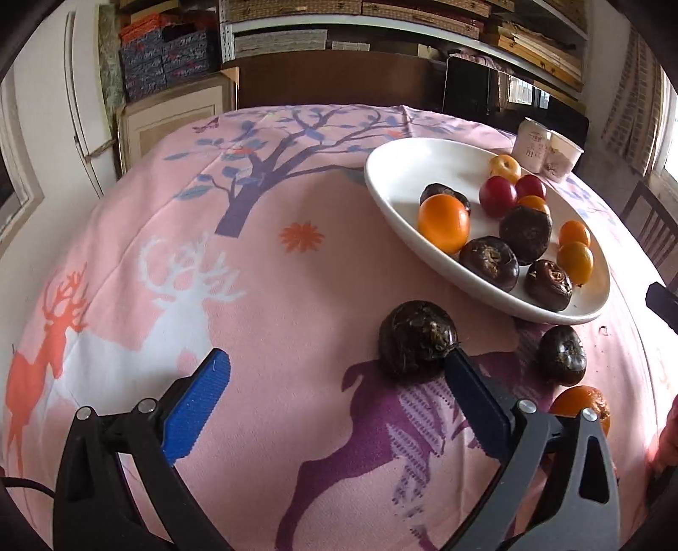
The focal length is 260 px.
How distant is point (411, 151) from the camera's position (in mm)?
248

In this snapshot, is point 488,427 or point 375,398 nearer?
point 488,427

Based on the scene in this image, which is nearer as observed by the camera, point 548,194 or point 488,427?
point 488,427

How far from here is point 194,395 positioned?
7.7 centimetres

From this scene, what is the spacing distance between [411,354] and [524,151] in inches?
17.10

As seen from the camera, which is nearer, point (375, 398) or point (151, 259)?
point (375, 398)

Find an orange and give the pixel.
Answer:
(579, 407)

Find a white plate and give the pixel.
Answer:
[380, 181]

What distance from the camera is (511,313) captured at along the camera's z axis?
0.124 meters

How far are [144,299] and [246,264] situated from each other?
80mm

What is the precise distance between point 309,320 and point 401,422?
0.248 feet

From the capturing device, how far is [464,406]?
0.087 meters

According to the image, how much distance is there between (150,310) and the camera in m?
0.140

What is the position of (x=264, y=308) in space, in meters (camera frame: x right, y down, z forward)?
(-0.042, 0.018, 0.150)

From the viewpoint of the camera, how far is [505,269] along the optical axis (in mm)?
137

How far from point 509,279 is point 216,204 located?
0.245 m

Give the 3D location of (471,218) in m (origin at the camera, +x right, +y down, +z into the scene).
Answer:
(0.122, -0.054, 0.207)

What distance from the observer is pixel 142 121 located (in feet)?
2.562

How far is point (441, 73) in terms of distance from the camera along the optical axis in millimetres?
794
